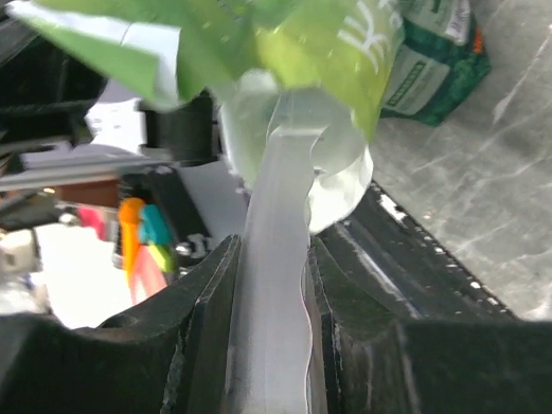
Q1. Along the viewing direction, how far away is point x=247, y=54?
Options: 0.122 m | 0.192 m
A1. 0.192 m

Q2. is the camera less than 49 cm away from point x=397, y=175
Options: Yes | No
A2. Yes

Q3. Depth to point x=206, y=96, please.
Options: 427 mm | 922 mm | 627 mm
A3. 427 mm

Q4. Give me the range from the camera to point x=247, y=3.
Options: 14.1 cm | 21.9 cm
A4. 21.9 cm

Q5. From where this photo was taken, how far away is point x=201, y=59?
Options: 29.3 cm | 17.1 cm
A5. 17.1 cm

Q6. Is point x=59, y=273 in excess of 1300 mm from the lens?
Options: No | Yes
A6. Yes

